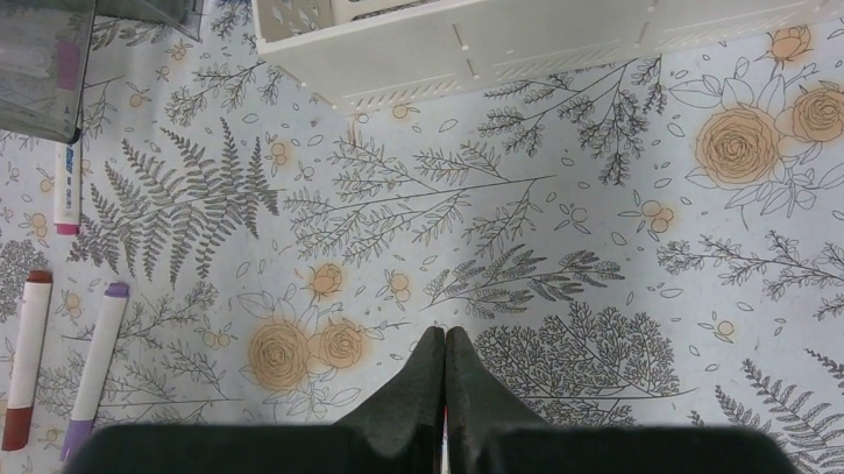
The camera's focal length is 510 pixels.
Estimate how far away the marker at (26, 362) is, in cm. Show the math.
True size ≈ 12.3 cm
Opposite edges: (13, 450), (40, 270)
Apparent size = √((40 − 13)² + (450 − 270)²) = 182 px
Depth = focal length × true size / apparent size = 510 × 12.3 / 182 = 34.5 cm
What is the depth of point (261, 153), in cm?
30.4
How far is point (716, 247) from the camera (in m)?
0.26
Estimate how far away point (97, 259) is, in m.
0.33
